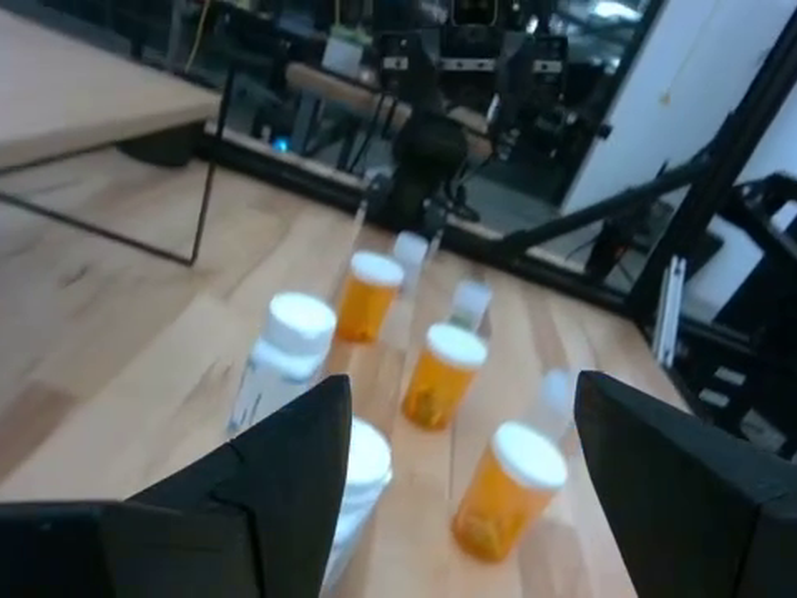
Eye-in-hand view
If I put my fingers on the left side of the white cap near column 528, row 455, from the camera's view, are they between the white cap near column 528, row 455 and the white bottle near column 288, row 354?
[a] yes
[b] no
[a]
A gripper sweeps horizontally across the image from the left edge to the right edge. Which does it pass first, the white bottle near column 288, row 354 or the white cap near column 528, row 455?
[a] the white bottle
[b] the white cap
[a]
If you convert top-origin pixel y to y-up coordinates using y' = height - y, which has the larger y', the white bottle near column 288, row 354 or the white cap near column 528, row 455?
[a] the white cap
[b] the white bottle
[b]
